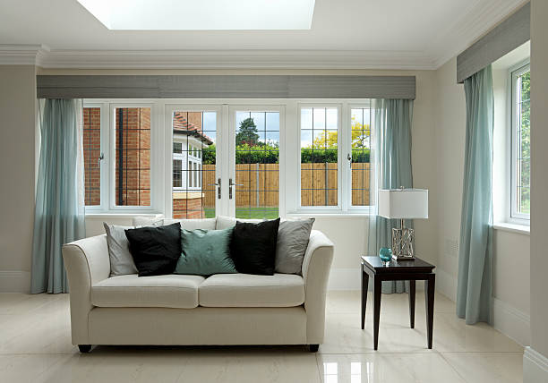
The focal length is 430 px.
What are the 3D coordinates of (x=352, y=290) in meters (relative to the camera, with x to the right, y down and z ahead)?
(0.86, 1.09, 4.70)

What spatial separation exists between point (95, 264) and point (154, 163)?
1.99m

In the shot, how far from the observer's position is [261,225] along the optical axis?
3.45m

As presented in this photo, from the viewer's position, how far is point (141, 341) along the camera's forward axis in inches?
113

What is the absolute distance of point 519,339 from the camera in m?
3.12

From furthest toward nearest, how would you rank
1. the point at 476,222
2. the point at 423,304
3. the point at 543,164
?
the point at 423,304 → the point at 476,222 → the point at 543,164

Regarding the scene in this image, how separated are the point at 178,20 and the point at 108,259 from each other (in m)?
2.26

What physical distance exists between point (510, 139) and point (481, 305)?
1398 mm

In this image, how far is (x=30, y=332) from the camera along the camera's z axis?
334 cm

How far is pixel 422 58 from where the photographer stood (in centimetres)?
460

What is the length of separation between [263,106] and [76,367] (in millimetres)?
3172

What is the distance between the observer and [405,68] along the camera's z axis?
15.3 feet

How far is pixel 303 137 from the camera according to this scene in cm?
488

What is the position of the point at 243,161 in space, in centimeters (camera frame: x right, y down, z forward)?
(-35, -34, 486)

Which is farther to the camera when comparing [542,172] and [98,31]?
[98,31]

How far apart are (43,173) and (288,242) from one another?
2.90 m

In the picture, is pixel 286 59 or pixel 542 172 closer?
pixel 542 172

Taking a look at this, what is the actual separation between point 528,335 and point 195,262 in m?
2.47

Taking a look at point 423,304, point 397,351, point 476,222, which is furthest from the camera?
point 423,304

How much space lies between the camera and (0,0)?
3385 mm

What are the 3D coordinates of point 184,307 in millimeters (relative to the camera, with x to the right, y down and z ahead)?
(-597, 777, 2871)

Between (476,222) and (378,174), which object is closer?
(476,222)

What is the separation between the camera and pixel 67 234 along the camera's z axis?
4590mm
